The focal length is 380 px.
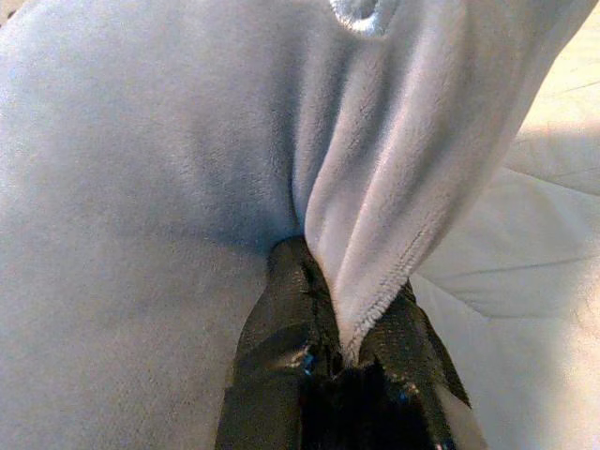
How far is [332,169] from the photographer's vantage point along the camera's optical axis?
0.075 m

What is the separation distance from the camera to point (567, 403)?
0.184 m

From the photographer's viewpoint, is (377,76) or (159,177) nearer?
(377,76)

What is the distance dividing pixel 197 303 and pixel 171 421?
0.99 inches

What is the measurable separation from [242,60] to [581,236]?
0.805 feet

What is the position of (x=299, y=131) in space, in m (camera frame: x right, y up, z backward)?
(0.000, 0.019, -0.080)

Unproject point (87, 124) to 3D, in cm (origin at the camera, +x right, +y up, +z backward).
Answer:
(-5.1, 2.3, -9.1)

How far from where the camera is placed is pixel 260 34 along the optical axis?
0.250 feet

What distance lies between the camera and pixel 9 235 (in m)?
0.087

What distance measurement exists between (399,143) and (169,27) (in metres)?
0.058

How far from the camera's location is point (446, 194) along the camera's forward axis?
6.5cm

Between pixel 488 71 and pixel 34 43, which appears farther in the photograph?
pixel 34 43

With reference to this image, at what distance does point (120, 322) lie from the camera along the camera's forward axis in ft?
0.269

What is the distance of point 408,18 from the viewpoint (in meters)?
0.065

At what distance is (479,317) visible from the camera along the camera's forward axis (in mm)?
228

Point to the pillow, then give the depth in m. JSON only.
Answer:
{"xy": [374, 281], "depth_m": 0.066}

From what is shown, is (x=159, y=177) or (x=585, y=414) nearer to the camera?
(x=159, y=177)

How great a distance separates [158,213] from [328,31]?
54mm
